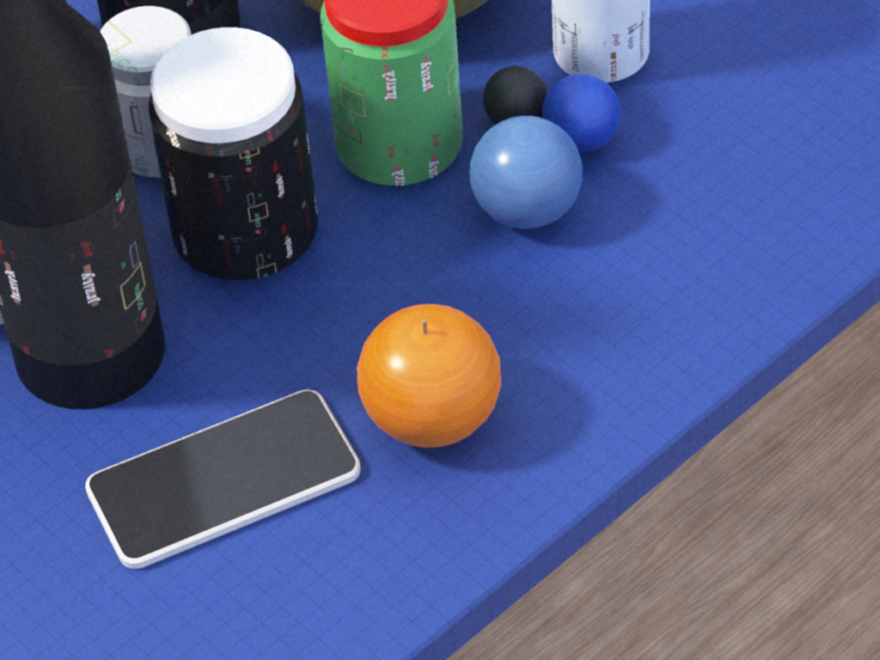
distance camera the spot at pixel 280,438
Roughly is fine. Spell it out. One hundred sixty-two centimetres
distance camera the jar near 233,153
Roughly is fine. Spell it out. One hundred sixty-two centimetres
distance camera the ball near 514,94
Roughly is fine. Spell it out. One hundred seventy-five centimetres
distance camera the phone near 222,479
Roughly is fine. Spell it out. One hundred sixty-one centimetres
